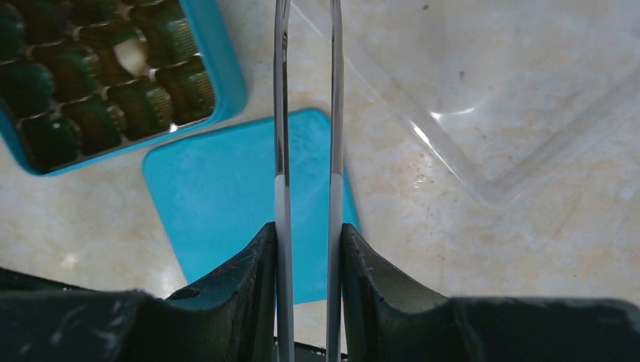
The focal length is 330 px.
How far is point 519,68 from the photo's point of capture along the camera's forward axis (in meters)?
0.257

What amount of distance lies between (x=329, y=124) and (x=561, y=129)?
193 millimetres

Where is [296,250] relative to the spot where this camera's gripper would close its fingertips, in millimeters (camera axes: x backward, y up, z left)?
(-164, -44, 19)

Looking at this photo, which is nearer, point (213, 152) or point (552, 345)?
point (552, 345)

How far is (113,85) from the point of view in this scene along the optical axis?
0.827ft

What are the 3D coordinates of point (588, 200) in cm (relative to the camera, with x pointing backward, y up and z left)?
(-28.3, -1.5, -23.6)

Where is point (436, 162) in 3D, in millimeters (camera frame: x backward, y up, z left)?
(-286, 18, -102)

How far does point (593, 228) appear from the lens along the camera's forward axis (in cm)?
29.1

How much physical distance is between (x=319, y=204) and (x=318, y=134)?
63 mm

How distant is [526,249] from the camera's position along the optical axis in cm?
30.2

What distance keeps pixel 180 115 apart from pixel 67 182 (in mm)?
173

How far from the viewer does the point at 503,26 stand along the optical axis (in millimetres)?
250

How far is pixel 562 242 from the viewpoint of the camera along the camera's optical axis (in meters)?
0.297

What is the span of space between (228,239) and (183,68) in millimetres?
159

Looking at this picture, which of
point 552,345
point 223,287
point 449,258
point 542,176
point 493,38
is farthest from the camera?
point 449,258

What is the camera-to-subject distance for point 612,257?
0.297 meters

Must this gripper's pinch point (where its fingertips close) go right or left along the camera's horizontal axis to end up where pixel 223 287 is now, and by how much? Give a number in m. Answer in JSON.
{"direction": "left", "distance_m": 0.019}

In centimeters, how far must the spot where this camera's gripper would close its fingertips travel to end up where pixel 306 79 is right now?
16.6

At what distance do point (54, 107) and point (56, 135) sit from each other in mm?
24

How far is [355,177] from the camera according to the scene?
0.297 metres

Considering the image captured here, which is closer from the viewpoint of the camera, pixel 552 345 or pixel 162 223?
pixel 552 345

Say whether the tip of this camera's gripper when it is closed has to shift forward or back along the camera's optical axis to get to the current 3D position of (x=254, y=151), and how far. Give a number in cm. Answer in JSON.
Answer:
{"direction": "forward", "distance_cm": 14.0}

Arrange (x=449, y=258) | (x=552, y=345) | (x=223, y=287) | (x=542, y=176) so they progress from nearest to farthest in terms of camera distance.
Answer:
1. (x=552, y=345)
2. (x=223, y=287)
3. (x=542, y=176)
4. (x=449, y=258)

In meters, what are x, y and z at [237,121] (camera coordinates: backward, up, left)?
(-0.291, 0.055, 0.074)

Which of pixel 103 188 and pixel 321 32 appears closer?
pixel 321 32

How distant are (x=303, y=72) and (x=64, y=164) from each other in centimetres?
20.9

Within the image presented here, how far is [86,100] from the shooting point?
10.04 inches
